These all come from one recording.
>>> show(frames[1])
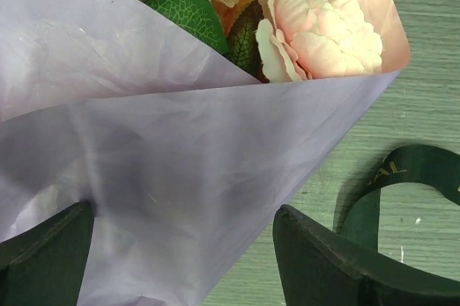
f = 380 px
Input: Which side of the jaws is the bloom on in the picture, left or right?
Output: right
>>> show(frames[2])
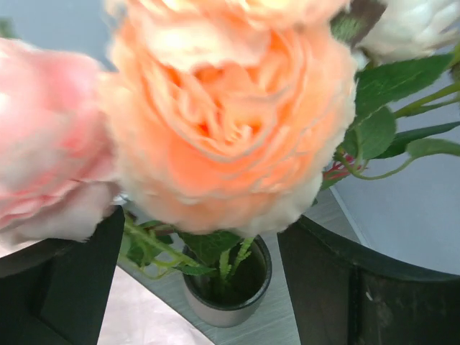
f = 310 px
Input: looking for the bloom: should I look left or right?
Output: left
